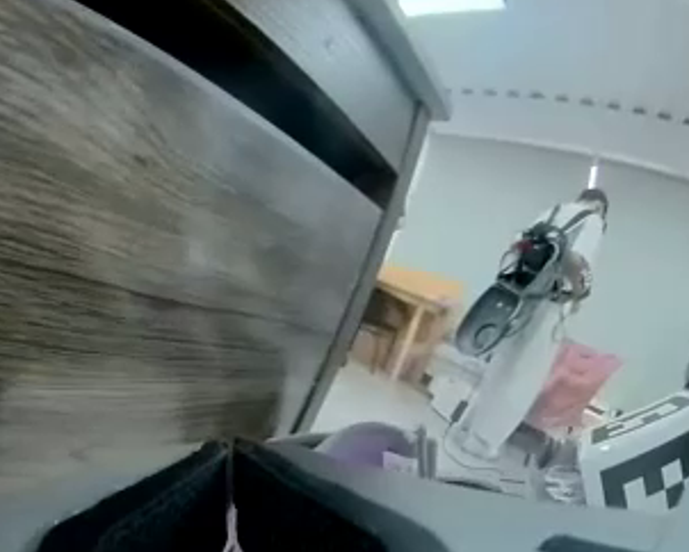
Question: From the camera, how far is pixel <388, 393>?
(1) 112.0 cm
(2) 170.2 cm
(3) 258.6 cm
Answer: 3

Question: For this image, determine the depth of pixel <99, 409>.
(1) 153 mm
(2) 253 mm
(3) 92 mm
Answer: 3

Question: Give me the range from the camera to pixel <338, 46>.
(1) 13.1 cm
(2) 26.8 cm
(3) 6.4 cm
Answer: 1

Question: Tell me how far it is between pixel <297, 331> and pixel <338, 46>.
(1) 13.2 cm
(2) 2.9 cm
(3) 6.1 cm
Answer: 1

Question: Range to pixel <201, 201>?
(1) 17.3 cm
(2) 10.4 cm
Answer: 2

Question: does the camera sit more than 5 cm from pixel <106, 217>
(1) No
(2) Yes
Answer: 2

